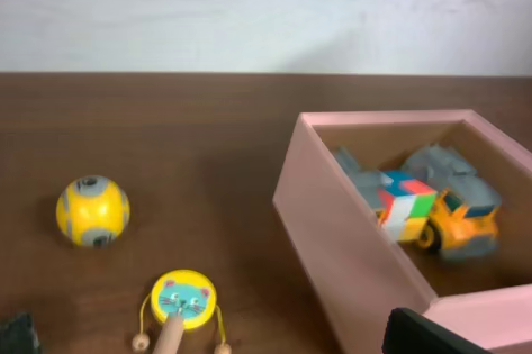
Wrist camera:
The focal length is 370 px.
Input: In a Ken Burns effect going from the ball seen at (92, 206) to the cat-face drum toy, does the view drift right or left?
Output: right
Input: Would a robot be mistaken if it reported that the cat-face drum toy appears left of the ball in the camera image?
Output: yes
